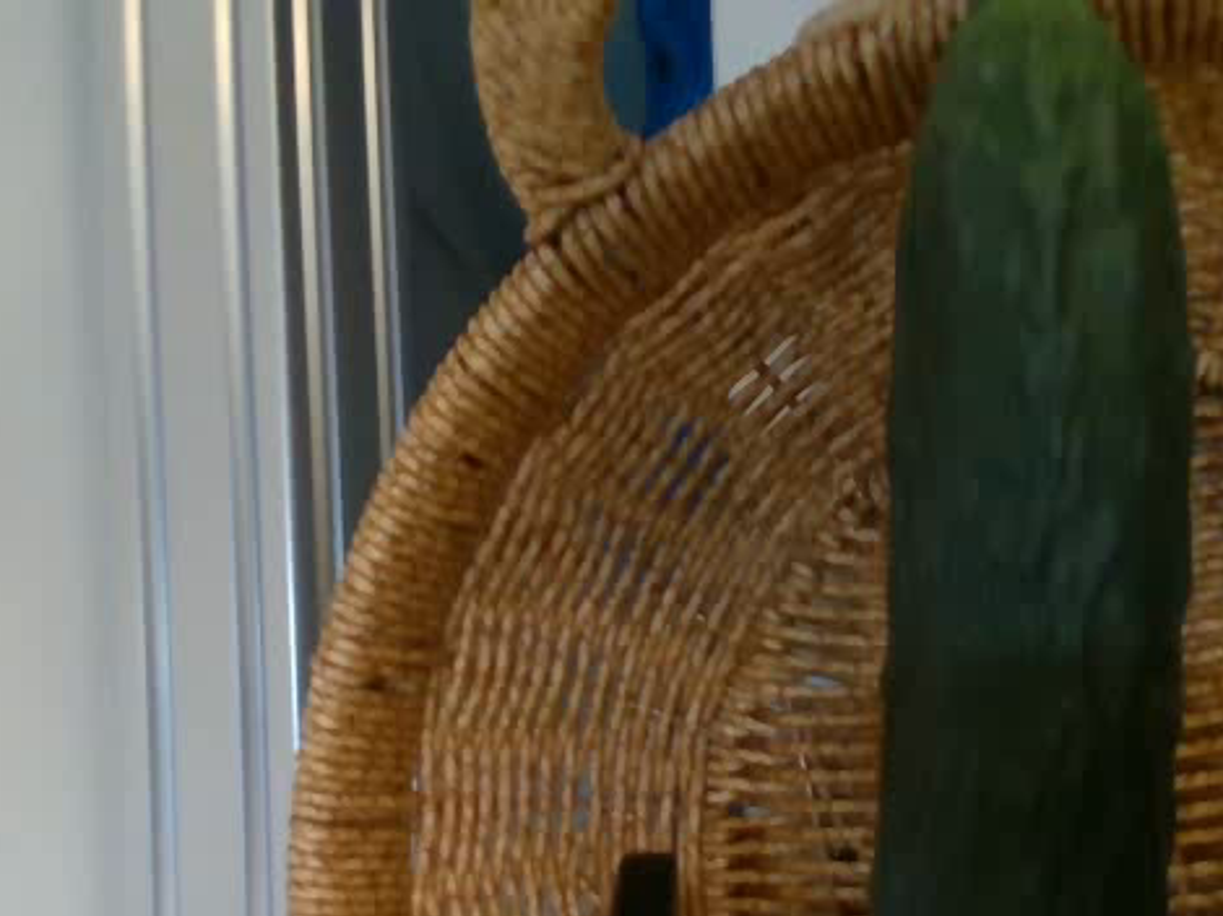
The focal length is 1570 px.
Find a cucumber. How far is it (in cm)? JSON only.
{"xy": [1031, 571], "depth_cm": 19.1}
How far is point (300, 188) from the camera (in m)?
0.397
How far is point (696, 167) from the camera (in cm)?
23.1
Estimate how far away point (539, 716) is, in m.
0.282
